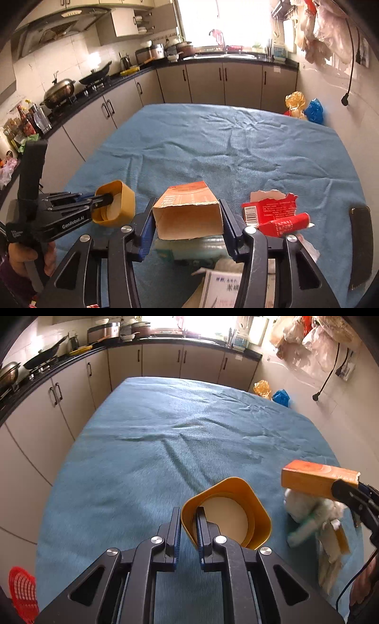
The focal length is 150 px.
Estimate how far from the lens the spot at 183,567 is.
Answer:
Seen from the camera, the spot at 183,567 lies at a depth of 115 millimetres.
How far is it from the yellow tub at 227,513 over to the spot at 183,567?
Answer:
The spot at 183,567 lies at a distance from the yellow tub at 227,513 of about 66 millimetres.
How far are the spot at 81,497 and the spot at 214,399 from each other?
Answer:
The distance of the spot at 81,497 from the spot at 214,399 is about 319 millimetres.
